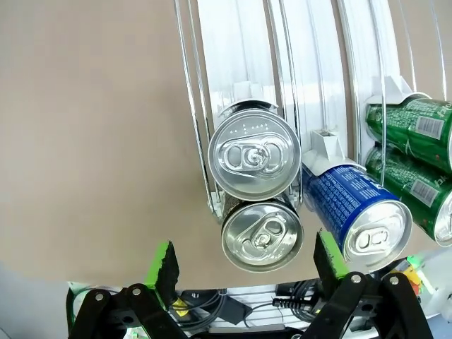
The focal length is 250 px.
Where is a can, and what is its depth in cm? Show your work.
Position in the image: (254, 156)
Opposite edges: (243, 110), (265, 198)
Size in the image = sqrt((265 - 243)^2 + (198 - 110)^2) = 91 px
Physical size: about 5.1 cm
Distance from the camera = focal length * physical size / size in the image = 250 * 5.1 / 91 = 14.0 cm
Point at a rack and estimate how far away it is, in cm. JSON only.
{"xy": [233, 42], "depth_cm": 22.5}
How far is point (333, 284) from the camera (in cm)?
10.7
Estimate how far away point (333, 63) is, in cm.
22.8
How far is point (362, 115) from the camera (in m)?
0.24
